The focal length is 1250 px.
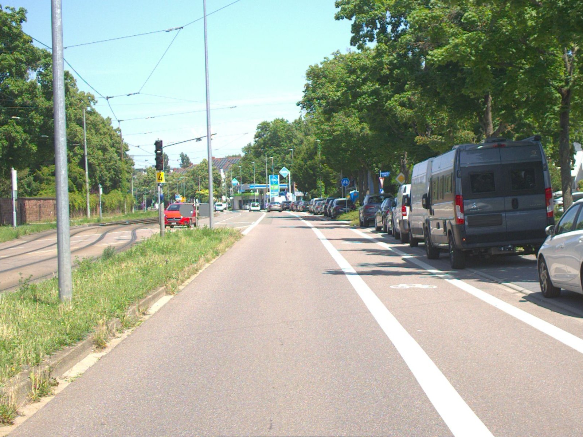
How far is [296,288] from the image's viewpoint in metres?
21.2

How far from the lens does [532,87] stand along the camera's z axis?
105ft

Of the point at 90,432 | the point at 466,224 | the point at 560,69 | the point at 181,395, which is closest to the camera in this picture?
the point at 90,432

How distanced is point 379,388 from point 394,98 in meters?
51.1

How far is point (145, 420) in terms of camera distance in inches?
348

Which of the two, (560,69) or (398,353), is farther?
(560,69)

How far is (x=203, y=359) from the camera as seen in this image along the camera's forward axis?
12.0m

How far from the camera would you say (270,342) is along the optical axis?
13.4 metres

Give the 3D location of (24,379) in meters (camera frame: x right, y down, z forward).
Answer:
(-2.07, 1.24, 9.71)

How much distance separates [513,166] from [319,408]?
16842 mm

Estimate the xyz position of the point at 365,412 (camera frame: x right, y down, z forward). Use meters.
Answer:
(0.54, 1.40, 9.06)

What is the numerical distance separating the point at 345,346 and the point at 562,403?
391 cm

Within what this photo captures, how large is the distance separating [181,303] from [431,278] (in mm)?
7228

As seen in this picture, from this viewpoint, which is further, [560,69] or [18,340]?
[560,69]

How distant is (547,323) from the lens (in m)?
15.2

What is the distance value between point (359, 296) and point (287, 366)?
805 cm

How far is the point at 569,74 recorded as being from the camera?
32.3 meters

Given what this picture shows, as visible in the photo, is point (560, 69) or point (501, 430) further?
point (560, 69)

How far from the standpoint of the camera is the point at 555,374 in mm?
10943

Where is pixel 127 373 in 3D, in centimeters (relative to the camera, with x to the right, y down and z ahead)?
(-146, 137, 1114)

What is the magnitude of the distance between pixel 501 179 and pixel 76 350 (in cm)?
1535

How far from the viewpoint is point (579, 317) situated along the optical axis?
53.0 ft

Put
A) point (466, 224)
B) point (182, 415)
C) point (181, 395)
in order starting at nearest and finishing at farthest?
point (182, 415) → point (181, 395) → point (466, 224)
